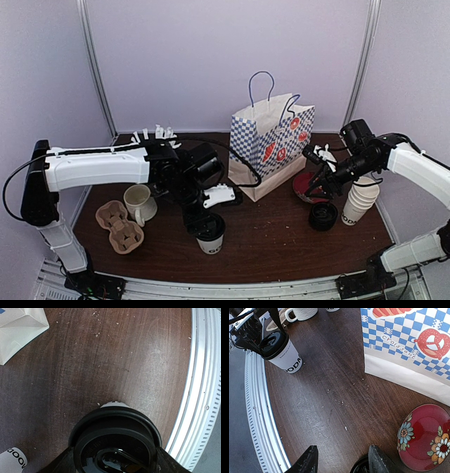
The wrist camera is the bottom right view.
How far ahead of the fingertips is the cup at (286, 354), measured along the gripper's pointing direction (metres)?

It's 0.209 metres.

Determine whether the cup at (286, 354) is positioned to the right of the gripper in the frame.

No

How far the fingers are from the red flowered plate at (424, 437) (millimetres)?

Approximately 226 millimetres.

